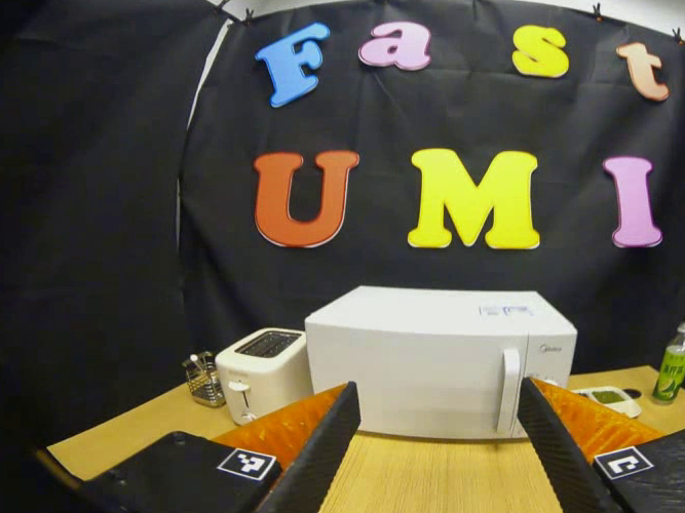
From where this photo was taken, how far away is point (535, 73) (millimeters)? Approximately 689mm.
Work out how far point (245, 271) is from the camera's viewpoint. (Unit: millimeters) About 932mm from the camera.
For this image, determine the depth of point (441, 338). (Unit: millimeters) Depth: 413mm.
